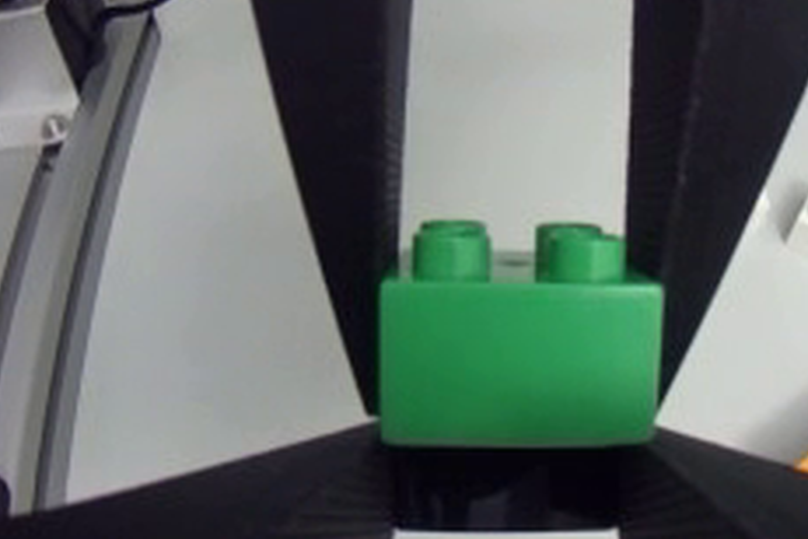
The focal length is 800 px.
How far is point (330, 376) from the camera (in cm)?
29.1
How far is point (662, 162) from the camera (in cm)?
9.4
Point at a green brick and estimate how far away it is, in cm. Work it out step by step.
Position in the image: (515, 334)
Opposite edges: (383, 334), (659, 334)
Size in pixels = 659 - 383 = 276 px
True size ≈ 3.1 cm
Distance from the camera = focal length · true size / size in pixels = 800 · 3.1 / 276 = 9.0 cm
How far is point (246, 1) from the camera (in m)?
0.436
